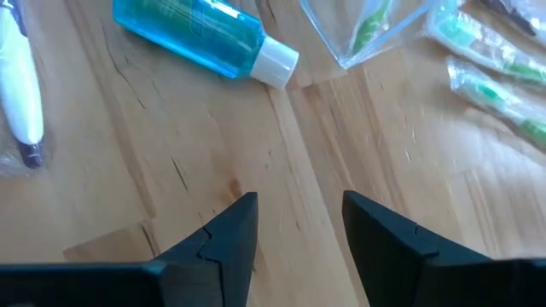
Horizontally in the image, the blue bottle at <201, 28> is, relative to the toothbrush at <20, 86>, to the right.
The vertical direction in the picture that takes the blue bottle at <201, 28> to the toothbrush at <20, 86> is down.
